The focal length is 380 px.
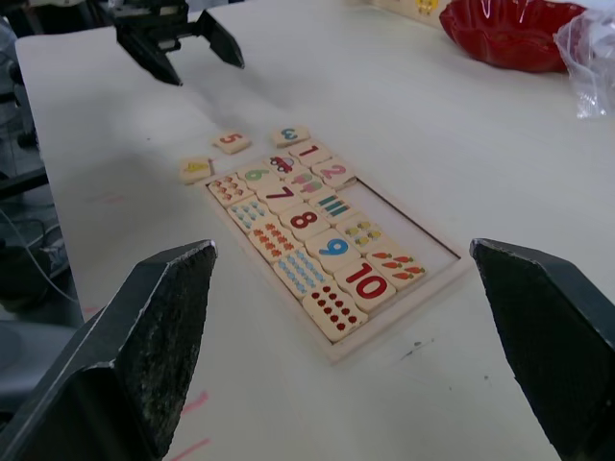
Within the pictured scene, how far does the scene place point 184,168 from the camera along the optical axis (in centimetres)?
34.3

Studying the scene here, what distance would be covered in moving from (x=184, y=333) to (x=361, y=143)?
0.320 m

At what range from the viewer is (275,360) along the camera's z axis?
0.694ft

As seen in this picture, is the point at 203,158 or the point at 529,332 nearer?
the point at 529,332

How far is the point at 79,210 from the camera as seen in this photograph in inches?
12.27

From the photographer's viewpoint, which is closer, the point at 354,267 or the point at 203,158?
the point at 354,267

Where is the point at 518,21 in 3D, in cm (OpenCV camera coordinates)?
(32.0, -31.4, 55.9)

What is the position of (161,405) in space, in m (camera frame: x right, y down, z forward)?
(-0.026, 0.032, 0.067)

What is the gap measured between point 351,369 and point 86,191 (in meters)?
0.274

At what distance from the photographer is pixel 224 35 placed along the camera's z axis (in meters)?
0.386

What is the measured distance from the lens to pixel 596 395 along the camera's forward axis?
0.060 metres

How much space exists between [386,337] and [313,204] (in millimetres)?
123

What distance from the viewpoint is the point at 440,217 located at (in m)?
0.290

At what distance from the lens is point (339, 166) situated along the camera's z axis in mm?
335

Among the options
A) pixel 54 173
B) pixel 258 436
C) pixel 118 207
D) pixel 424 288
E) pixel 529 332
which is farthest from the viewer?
pixel 54 173

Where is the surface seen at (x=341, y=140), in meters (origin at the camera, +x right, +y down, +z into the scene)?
(0.035, -0.088, 0.373)

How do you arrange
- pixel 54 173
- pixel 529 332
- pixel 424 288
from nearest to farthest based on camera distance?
1. pixel 529 332
2. pixel 424 288
3. pixel 54 173

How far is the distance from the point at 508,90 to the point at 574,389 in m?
0.465

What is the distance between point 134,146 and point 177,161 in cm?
6.1

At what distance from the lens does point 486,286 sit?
3.74 inches

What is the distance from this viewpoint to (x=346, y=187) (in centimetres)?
31.8

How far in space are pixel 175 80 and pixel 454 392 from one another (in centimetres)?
33.7
